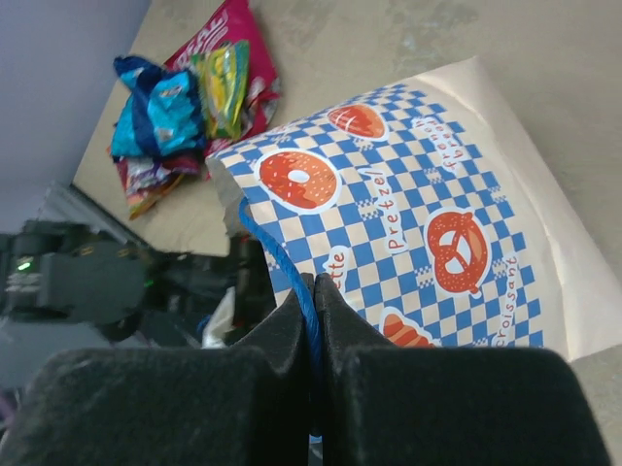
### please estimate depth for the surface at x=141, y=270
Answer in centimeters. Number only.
26.1

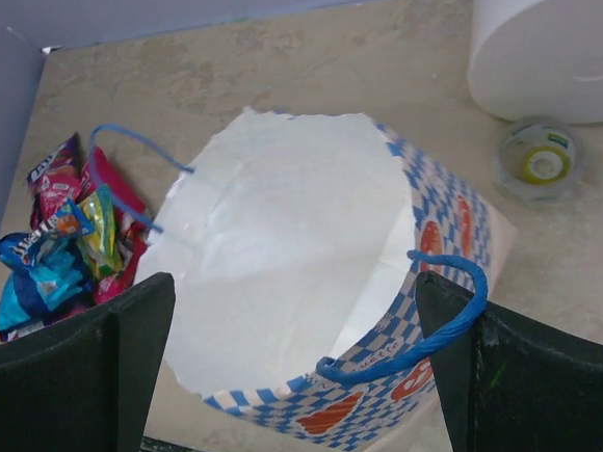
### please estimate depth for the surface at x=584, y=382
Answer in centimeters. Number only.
6.2

